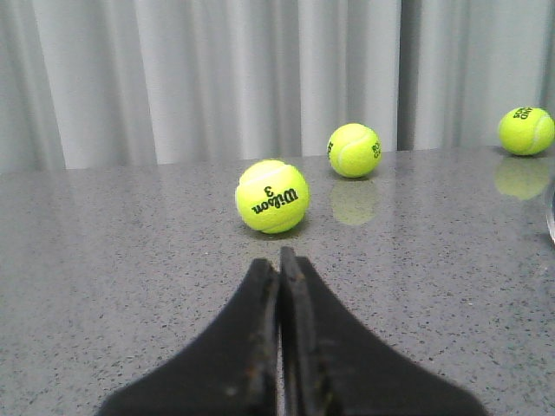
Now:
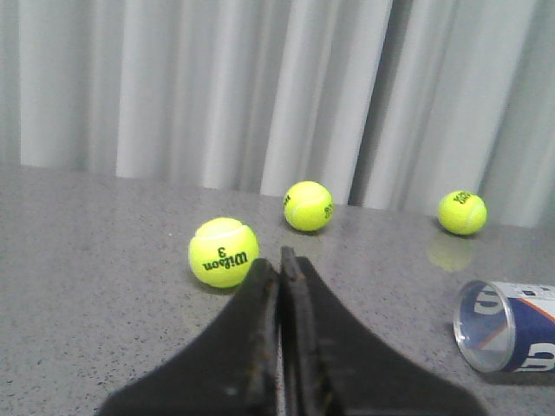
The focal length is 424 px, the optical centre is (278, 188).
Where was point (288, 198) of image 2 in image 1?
[331, 144]
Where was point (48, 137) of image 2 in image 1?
[87, 137]
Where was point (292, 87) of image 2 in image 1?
[315, 36]
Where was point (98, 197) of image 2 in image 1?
[142, 182]
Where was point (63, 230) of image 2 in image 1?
[113, 211]
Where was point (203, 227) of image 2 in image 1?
[246, 173]
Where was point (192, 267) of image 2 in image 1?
[242, 215]
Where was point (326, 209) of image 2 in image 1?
[373, 147]
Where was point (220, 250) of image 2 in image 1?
[267, 189]
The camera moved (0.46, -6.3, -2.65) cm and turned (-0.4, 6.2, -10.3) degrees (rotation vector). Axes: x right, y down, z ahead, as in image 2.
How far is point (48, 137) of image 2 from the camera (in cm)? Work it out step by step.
Same point in image 1: (87, 137)
Lens distortion: small
Without the rotation = (87, 137) rotated by (0.4, -6.2, 10.3) degrees = (42, 92)
Disparity in y = 92 − 137 = -45 px
Pixels from centre = 92 − 188 = -96 px
Depth = (focal length × move down − pixels from centre × move ahead) / disparity = (424 × (-6.3) − (-96) × (-2.65)) / (-45) = (-2671.2 − 254.4) / (-45) = -2925.6 / (-45) = 65.0 cm
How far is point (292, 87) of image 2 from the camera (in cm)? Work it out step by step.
Same point in image 1: (315, 36)
Lens distortion: small
Without the rotation = (315, 36) rotated by (0.4, -6.2, 10.3) degrees = (296, 39)
Disparity in y = 39 − 87 = -48 px
Pixels from centre = 39 − 188 = -149 px
Depth = (focal length × move down − pixels from centre × move ahead) / disparity = (424 × (-6.3) − (-149) × (-2.65)) / (-48) = (-2671.2 − 394.85) / (-48) = -3066.05 / (-48) = 63.9 cm
